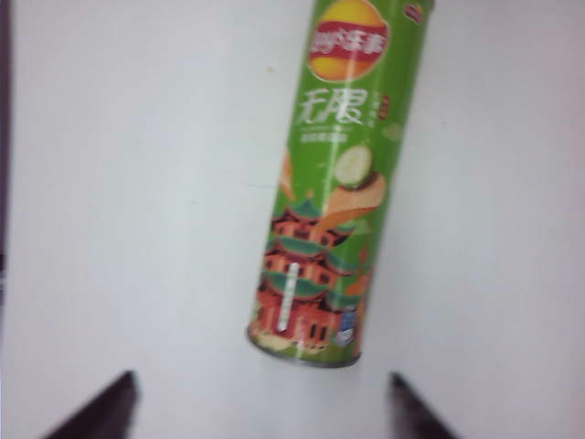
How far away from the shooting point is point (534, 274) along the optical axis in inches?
9.90

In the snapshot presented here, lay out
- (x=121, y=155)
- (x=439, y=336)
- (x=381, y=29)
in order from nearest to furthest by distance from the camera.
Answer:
(x=381, y=29)
(x=439, y=336)
(x=121, y=155)

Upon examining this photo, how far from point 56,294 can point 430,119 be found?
0.996ft

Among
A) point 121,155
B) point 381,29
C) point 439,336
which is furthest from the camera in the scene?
point 121,155

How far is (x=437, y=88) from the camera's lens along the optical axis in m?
0.266

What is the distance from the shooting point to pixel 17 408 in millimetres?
326

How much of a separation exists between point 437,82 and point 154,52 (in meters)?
0.205

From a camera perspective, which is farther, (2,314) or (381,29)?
(2,314)

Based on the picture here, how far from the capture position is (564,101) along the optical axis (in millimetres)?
250

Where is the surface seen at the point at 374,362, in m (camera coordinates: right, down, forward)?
(0.048, 0.092, 0.271)

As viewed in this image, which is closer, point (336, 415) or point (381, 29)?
point (381, 29)

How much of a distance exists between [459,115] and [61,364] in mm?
338

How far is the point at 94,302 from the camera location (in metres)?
0.316

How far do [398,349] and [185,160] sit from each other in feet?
0.648

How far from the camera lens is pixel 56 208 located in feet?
1.068

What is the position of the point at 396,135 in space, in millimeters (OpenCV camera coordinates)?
(51, -45, 219)

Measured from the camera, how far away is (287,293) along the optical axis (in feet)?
0.698

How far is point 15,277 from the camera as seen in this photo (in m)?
0.331

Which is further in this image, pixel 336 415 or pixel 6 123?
pixel 6 123

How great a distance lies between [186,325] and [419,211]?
181 mm

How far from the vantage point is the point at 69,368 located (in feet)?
1.042

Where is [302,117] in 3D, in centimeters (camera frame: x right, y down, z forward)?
(0.1, -5.5, 22.1)
